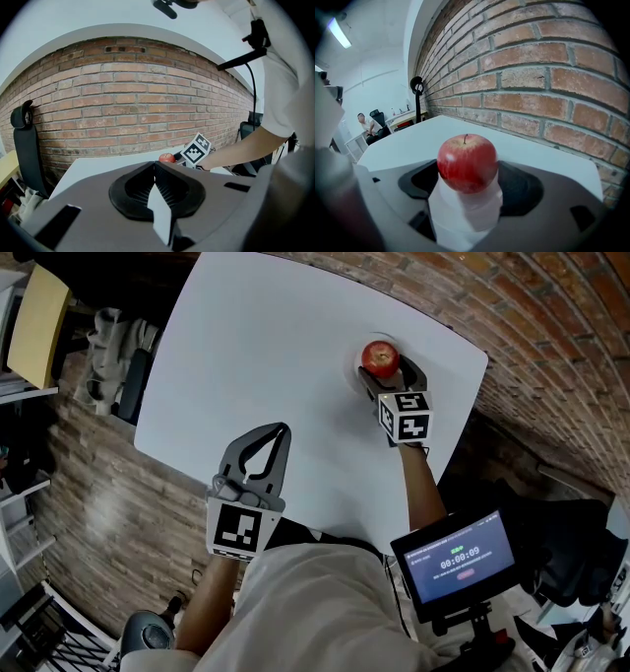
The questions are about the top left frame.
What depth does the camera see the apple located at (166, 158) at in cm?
32.1

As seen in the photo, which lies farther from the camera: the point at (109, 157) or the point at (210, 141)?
point at (210, 141)

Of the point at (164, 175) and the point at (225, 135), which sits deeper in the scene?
point at (225, 135)

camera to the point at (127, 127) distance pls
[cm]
42.4

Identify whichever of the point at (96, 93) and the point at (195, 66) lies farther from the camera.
point at (195, 66)

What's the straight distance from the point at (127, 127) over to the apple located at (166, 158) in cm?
26.5

